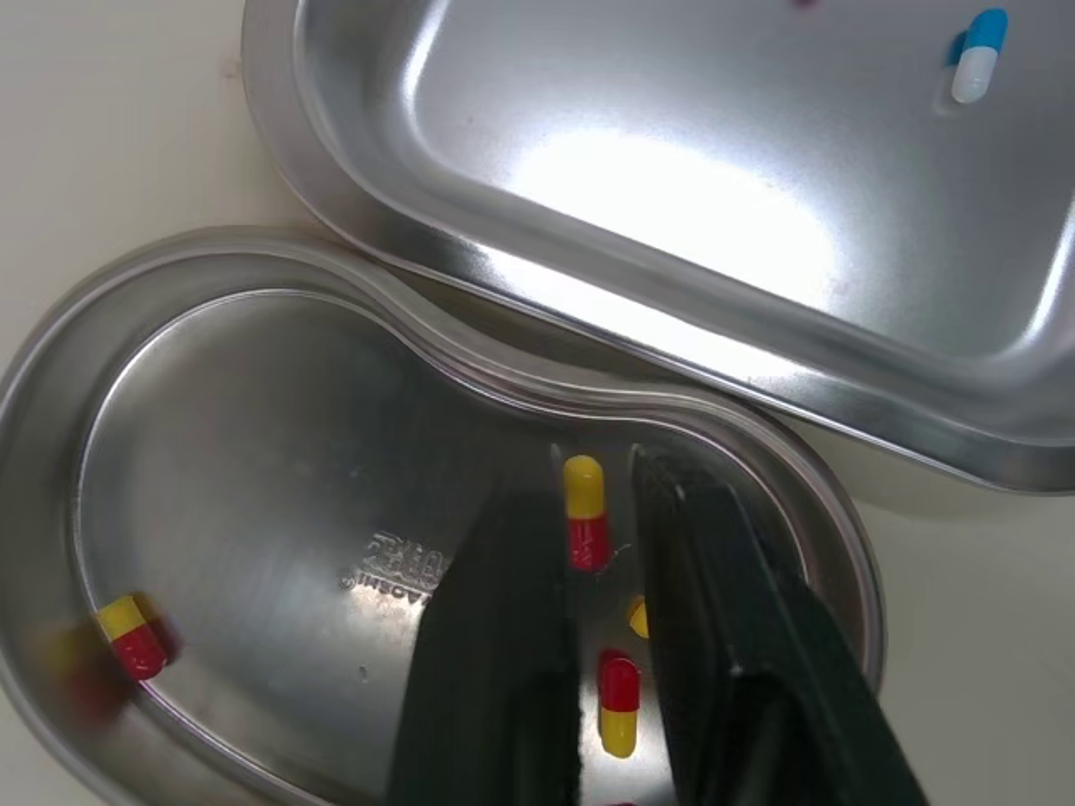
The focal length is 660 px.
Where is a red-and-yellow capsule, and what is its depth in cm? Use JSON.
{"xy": [121, 620], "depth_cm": 14.1}
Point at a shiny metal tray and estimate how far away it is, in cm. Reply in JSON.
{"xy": [744, 192], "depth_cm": 15.4}
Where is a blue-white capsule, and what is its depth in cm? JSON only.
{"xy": [986, 32], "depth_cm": 15.0}
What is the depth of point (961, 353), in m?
0.150
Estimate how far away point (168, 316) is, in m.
0.142
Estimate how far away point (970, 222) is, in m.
0.154
